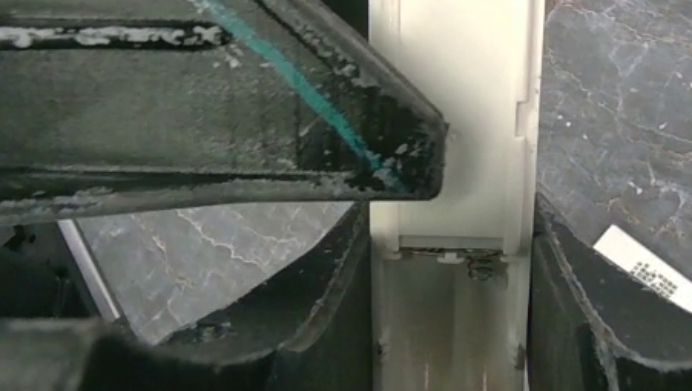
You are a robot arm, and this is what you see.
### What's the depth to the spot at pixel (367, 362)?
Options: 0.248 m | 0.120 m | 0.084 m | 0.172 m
0.120 m

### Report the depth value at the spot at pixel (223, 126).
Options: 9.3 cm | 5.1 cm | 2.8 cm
9.3 cm

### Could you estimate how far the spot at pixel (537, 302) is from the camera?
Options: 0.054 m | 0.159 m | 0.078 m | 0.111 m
0.111 m

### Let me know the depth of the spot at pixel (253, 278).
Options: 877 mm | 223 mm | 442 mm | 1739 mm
442 mm

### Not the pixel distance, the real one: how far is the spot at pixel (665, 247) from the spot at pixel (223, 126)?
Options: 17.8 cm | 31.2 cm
31.2 cm

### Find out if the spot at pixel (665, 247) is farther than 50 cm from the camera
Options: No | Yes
No

